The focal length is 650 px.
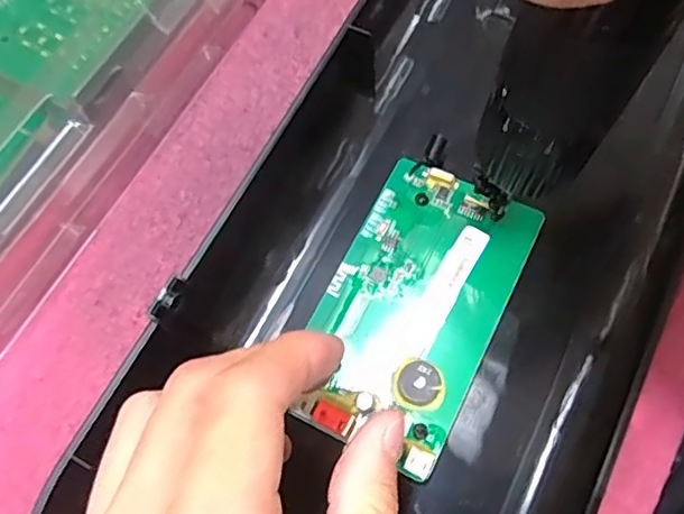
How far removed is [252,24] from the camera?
0.299 meters

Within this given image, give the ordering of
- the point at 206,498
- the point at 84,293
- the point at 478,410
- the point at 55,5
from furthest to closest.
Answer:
the point at 55,5 → the point at 84,293 → the point at 478,410 → the point at 206,498

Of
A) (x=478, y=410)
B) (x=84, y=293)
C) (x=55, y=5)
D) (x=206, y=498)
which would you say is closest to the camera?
(x=206, y=498)

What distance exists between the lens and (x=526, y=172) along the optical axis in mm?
199

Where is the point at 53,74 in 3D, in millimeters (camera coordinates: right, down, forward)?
(-117, -74, 262)

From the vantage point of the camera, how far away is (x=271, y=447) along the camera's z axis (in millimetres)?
139

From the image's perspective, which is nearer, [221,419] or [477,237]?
[221,419]

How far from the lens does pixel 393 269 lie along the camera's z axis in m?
0.238

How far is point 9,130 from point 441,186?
0.169 m

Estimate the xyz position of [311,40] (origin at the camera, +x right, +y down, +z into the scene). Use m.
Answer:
(-0.014, -0.097, 0.292)

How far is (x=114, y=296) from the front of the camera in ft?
0.818

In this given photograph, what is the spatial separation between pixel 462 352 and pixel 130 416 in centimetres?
11.4

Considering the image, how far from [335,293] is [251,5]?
15.2 centimetres

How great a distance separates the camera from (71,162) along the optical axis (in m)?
0.245

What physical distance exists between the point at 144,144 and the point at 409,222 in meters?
0.120

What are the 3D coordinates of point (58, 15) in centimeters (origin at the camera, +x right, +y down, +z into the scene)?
(-12.0, -10.3, 27.4)

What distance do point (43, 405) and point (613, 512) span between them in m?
0.200

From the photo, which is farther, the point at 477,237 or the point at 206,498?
the point at 477,237

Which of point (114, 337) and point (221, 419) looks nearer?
point (221, 419)

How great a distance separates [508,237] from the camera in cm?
23.8

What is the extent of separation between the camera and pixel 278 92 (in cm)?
28.4

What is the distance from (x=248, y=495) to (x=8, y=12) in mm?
247

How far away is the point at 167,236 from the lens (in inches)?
10.22
